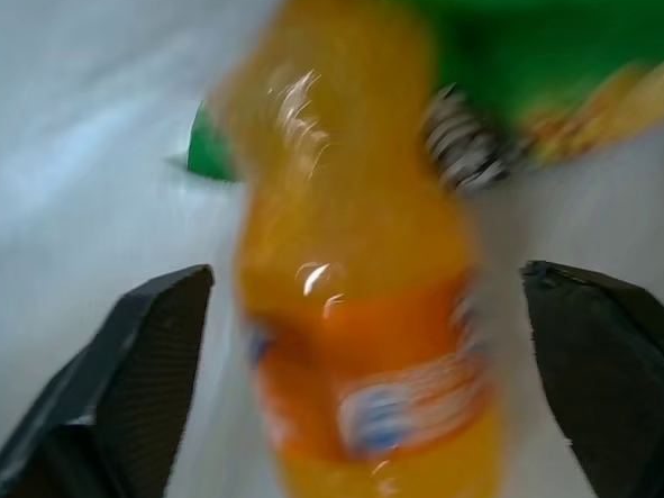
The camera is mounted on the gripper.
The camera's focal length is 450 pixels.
[request] What depth does the camera see the point at (454, 432) at? Answer in a sentence.
[reply] The photo places the point at (454, 432) at a depth of 9.7 cm.
[request] What depth does the camera see the point at (409, 374) at? Answer in a sentence.
[reply] The photo places the point at (409, 374) at a depth of 9.3 cm.
[request] What depth does the camera see the point at (587, 456) at? Answer in a sentence.
[reply] The photo places the point at (587, 456) at a depth of 7.6 cm.
